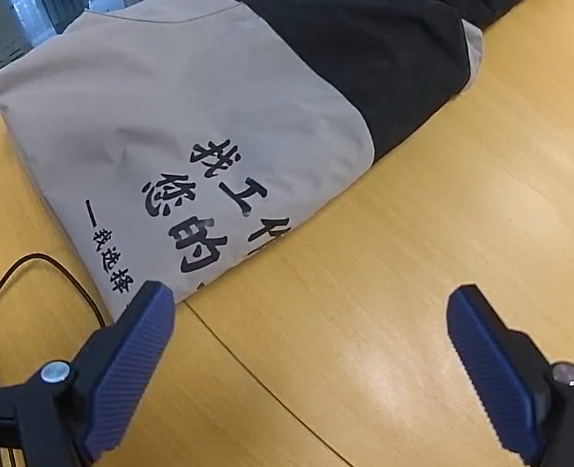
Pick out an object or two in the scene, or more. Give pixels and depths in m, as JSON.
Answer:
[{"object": "folded jacket", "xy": [190, 100], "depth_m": 0.289}]

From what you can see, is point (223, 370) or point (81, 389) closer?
point (81, 389)

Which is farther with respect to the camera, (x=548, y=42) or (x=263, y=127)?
(x=548, y=42)

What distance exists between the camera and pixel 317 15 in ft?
1.077

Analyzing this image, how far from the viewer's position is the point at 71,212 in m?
0.249

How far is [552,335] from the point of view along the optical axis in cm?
26.1

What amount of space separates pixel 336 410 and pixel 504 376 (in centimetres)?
18.3

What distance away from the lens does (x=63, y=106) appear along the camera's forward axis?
0.271 meters

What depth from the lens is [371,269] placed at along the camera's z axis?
11.14 inches

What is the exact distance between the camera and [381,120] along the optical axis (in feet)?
0.959

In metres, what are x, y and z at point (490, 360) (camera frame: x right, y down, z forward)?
(0.049, 0.032, 0.089)

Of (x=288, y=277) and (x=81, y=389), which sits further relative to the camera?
(x=288, y=277)

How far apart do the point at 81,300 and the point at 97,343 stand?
0.208 m

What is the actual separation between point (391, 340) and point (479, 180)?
0.151 meters

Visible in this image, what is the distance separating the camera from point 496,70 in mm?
363

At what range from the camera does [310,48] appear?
0.313m

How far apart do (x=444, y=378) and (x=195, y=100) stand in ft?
0.867

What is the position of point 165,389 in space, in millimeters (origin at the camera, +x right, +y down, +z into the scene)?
(-80, 104, 252)
